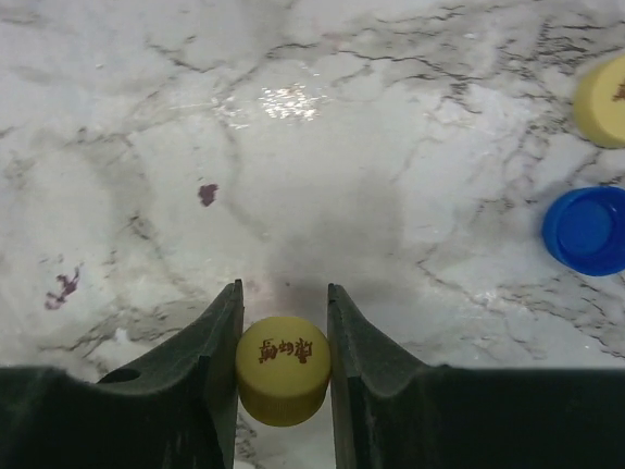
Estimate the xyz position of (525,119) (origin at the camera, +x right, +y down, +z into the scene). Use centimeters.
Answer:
(7.7, -4.2, 15.4)

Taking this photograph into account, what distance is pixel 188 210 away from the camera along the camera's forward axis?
17.6cm

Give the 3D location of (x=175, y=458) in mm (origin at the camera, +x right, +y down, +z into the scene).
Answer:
(-20, 32, 60)

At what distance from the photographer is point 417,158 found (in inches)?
6.34

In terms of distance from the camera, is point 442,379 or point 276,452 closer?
point 442,379

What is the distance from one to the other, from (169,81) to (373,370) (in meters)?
0.14

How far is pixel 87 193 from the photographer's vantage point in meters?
0.18

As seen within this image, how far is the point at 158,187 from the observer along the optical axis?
177 millimetres

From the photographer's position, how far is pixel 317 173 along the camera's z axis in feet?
0.55

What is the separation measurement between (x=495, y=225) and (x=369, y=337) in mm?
89

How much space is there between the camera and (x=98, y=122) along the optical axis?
0.18 metres

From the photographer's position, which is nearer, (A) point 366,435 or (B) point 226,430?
(A) point 366,435

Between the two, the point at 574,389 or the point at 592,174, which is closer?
the point at 574,389

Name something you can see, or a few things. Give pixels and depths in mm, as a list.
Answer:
- blue cap (596, 230): 153 mm
- yellow cap (283, 369): 122 mm

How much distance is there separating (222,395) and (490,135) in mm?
129

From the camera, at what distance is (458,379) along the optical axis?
33 millimetres

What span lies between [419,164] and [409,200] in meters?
0.01

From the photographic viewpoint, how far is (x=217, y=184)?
173 millimetres
